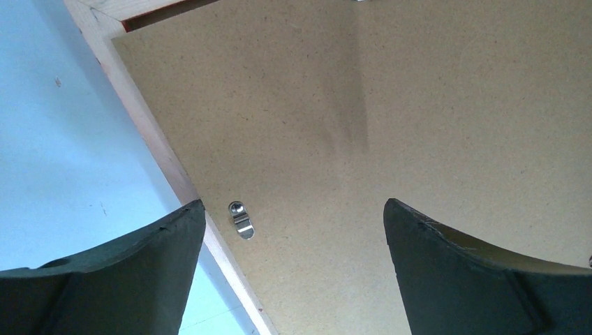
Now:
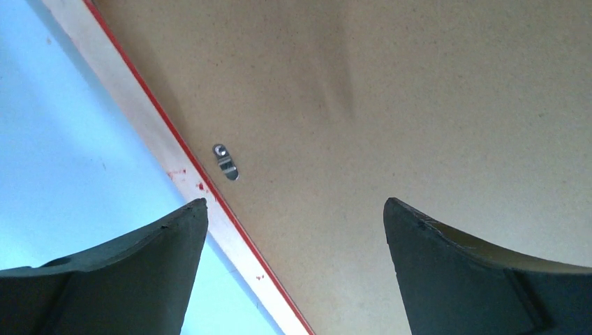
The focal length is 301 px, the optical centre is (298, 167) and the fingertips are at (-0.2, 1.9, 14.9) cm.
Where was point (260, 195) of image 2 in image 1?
[273, 252]
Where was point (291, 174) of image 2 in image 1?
[307, 229]
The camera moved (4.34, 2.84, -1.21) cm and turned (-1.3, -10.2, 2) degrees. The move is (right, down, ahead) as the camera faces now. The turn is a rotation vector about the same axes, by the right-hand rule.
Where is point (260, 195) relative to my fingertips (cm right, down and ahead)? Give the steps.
In image 1: (273, 252)
Lens distortion: small
Without the rotation = (273, 252) rotated by (1.3, 10.2, -2) degrees = (330, 245)
Shift in x = 330 - 260 = 70 px
Pixels from centre = 330 - 298 = 32 px
Depth = (focal length * move right - pixels from centre * move ahead) / shift = (301 * 4.34 - 32 * (-1.21)) / 70 = (1306.34 - (-38.72)) / 70 = 1345.06 / 70 = 19.2 cm
Right of the camera = (x - centre x) * depth / focal length = (260 - 298) * 19.2 / 301 = -2.4 cm
Down from the camera = (y - centre y) * depth / focal length = (195 - 167) * 19.2 / 301 = 1.8 cm
Offset = (right, down, depth) - fingertips = (-2.4, 1.8, 19.2) - (-0.2, 1.9, 14.9) = (-2.2, -0.1, 4.3) cm
Between the fingers? no
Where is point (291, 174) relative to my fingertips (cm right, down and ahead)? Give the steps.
In image 1: (307, 229)
Lens distortion: small
Without the rotation = (307, 229) rotated by (1.3, 10.2, -2) degrees = (363, 222)
Shift in x = 363 - 291 = 72 px
Pixels from centre = 363 - 298 = 65 px
Depth = (focal length * move right - pixels from centre * move ahead) / shift = (301 * 4.34 - 65 * (-1.21)) / 72 = (1306.34 - (-78.65)) / 72 = 1384.99 / 72 = 19.2 cm
Right of the camera = (x - centre x) * depth / focal length = (291 - 298) * 19.2 / 301 = -0.4 cm
Down from the camera = (y - centre y) * depth / focal length = (174 - 167) * 19.2 / 301 = 0.4 cm
Offset = (right, down, depth) - fingertips = (-0.4, 0.4, 19.2) - (-0.2, 1.9, 14.9) = (-0.2, -1.5, 4.3) cm
Between the fingers? no
